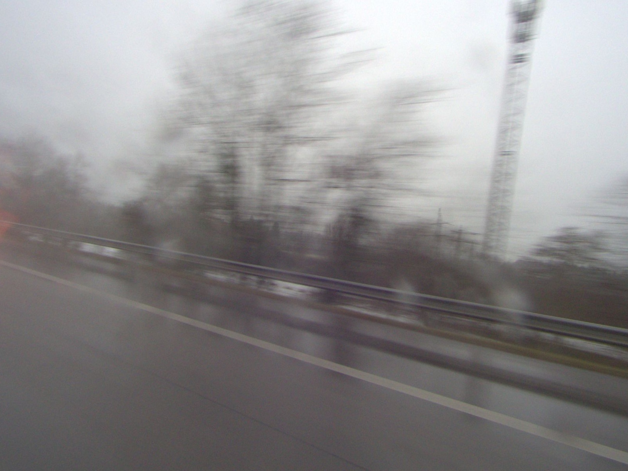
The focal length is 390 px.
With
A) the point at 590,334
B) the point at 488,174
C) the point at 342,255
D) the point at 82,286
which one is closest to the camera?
the point at 590,334

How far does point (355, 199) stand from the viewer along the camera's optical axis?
14.9 m

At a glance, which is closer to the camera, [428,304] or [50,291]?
[50,291]

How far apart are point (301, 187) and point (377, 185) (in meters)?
4.96

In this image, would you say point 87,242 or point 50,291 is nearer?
point 50,291

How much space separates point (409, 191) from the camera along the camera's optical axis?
1599 cm

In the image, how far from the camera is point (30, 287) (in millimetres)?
7718

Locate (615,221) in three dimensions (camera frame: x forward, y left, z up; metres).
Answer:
(13.34, -10.53, 0.45)

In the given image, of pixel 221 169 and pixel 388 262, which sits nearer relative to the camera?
pixel 388 262

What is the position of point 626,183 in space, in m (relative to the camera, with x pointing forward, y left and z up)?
(14.39, -11.75, 1.90)

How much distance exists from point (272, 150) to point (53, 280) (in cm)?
955

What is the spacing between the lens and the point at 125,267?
1400cm

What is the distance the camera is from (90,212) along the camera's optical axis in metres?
27.5

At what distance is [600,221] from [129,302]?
16.0 m

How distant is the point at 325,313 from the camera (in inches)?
370

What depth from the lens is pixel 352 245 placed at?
49.4 ft

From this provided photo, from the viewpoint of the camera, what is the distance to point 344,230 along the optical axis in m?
15.1

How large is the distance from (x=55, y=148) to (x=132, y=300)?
32.7 meters

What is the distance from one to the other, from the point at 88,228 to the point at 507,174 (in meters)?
28.3

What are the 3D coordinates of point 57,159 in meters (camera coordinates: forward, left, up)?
(34.94, 22.68, 6.50)

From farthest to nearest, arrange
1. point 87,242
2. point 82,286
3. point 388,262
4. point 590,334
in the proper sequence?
point 87,242 → point 388,262 → point 82,286 → point 590,334

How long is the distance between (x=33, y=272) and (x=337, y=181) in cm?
1035

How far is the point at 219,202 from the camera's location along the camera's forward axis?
16.9 meters
